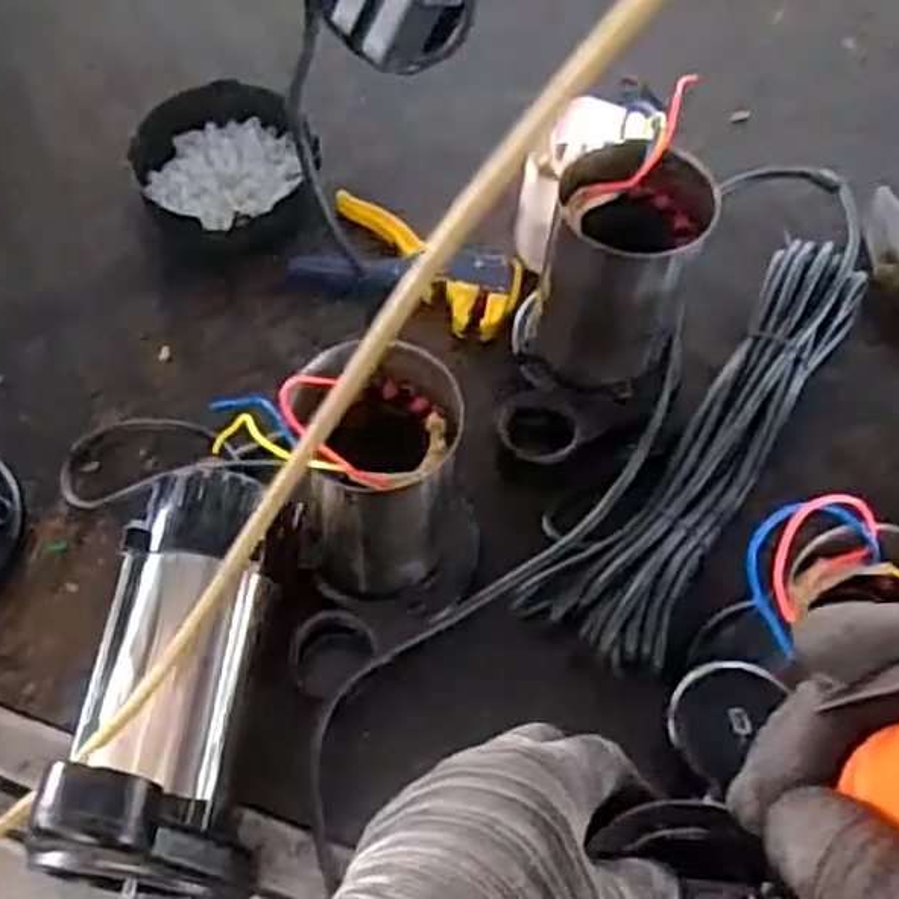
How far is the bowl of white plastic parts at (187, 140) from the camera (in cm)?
79.7
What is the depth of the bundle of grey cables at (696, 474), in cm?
66.7
